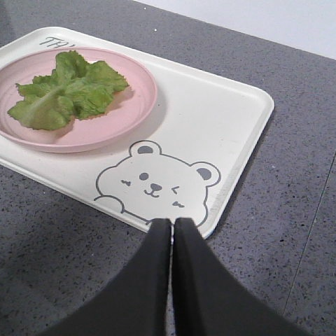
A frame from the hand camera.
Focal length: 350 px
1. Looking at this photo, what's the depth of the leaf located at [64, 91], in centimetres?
40.1 centimetres
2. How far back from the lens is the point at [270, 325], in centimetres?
6.2 centimetres
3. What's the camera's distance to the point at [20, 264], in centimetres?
28.0 centimetres
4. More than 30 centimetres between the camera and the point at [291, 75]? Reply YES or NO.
YES
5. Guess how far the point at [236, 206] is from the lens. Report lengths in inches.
13.1 inches
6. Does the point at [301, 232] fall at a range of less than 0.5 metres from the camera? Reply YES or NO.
YES
